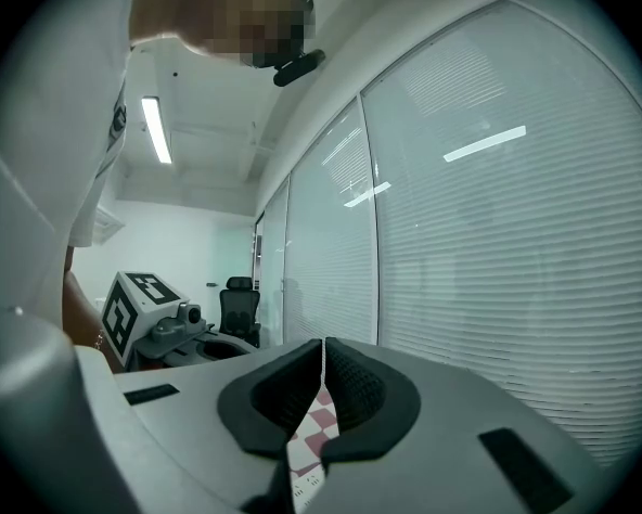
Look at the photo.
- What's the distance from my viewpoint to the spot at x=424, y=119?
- Looks like 47.1 centimeters.
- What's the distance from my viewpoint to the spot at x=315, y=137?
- Looks like 123.6 centimeters.
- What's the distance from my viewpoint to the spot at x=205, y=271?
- Looks like 276.1 centimeters.
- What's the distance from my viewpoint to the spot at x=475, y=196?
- Looks like 35.3 centimeters.
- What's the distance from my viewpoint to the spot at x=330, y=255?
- Looks like 94.4 centimeters.
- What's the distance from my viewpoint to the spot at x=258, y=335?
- Looks like 179.3 centimeters.
